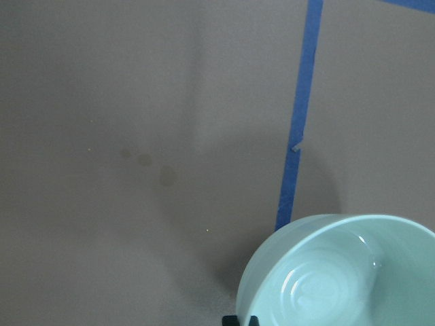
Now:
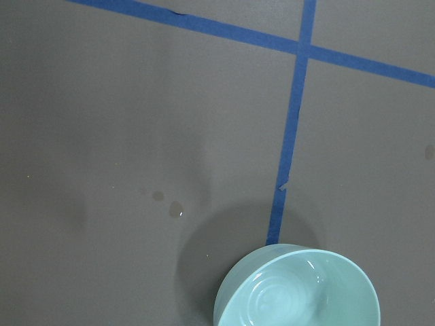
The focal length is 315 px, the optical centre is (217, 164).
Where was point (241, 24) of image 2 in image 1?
out of view
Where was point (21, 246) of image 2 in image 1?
out of view
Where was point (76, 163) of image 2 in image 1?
[42, 119]
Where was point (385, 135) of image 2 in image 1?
[419, 83]
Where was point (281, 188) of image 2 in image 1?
[294, 148]
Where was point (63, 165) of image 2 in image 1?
[27, 122]
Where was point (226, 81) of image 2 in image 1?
[224, 15]
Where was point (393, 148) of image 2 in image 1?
[428, 99]
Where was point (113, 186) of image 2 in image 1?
[89, 148]
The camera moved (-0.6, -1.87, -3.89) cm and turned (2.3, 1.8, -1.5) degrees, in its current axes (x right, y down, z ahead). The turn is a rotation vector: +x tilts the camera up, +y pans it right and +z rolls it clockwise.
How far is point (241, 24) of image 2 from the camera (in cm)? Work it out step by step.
Match in image 1: out of view, so can't triangulate
Depth by eye ≈ 21.9 cm
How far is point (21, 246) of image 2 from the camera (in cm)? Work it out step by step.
Match in image 1: out of view, so can't triangulate
Depth by eye ≈ 20.1 cm
